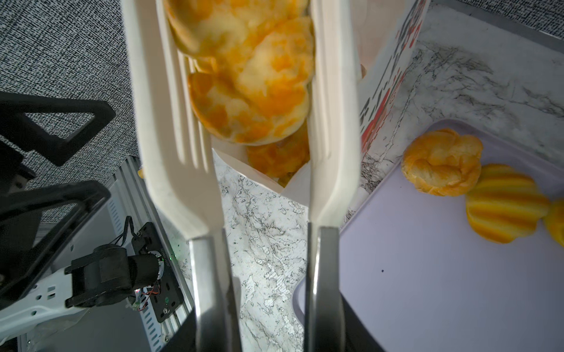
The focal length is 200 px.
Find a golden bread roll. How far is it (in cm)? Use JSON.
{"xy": [441, 165], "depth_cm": 25.9}
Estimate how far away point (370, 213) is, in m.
0.32
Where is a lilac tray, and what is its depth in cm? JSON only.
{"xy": [439, 290], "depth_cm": 26.7}
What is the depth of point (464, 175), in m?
0.25
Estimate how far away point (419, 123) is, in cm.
32.5
